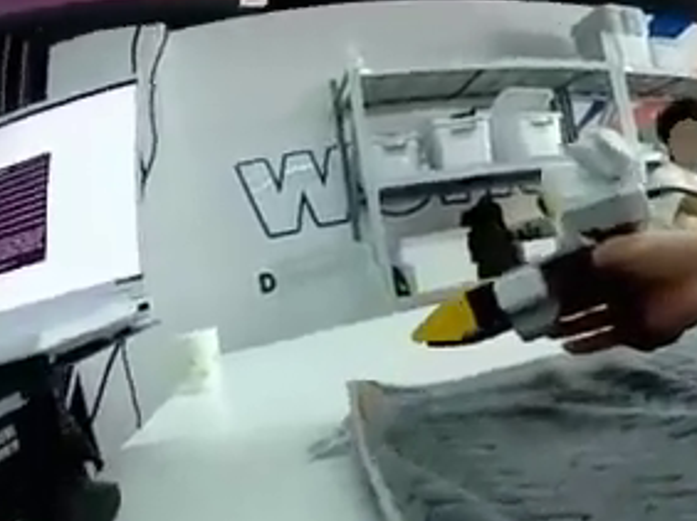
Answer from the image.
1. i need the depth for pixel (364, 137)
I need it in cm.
It's 236.2 cm away.
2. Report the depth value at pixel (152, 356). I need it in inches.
Approximately 100.5 in.
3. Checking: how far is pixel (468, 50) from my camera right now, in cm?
The depth is 315.0 cm.
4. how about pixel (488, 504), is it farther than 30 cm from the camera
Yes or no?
no
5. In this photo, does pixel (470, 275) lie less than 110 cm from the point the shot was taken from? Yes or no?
no
